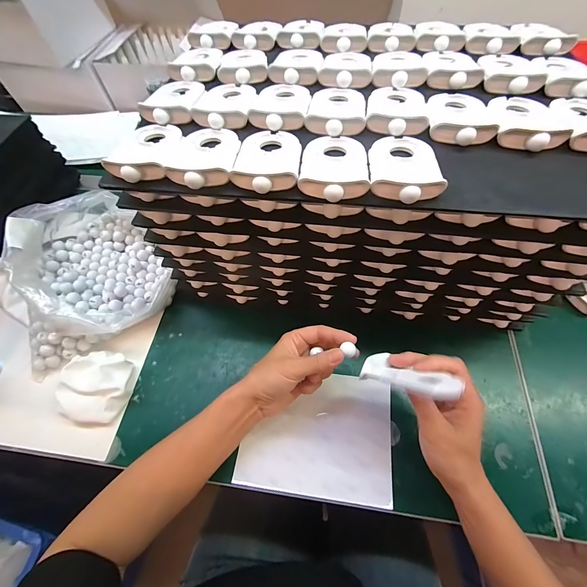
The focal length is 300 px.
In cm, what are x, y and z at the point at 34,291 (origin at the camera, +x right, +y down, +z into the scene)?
(-32.1, -0.3, 37.5)

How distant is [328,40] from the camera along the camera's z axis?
0.380 metres

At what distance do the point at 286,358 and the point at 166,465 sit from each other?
155 millimetres

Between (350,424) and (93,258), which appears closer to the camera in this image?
(350,424)

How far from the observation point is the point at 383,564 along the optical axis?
40.9 cm

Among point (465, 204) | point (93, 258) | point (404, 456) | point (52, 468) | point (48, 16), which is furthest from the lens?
point (52, 468)

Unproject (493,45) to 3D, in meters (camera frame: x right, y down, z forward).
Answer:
(0.235, -0.292, 0.357)

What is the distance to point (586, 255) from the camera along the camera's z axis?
0.920 feet

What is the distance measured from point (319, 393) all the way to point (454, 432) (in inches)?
6.32

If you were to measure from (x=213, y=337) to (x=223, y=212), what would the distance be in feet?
0.620

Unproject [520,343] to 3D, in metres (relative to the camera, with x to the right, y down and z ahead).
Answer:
(0.307, 0.068, 0.409)

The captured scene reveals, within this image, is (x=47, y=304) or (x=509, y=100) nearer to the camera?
(x=509, y=100)

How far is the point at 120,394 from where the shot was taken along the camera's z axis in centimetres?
36.6

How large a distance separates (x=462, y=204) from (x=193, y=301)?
359 mm

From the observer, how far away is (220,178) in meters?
0.268

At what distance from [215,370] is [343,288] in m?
0.207

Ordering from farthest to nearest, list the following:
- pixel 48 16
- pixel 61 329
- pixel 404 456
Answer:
pixel 48 16, pixel 61 329, pixel 404 456

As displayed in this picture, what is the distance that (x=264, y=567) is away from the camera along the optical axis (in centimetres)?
38.9

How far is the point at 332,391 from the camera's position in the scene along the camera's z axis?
0.390 meters

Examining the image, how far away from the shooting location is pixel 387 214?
0.271 m

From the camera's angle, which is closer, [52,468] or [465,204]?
[465,204]

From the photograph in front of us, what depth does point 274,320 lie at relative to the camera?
17.03 inches

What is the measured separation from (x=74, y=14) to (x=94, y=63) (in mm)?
79
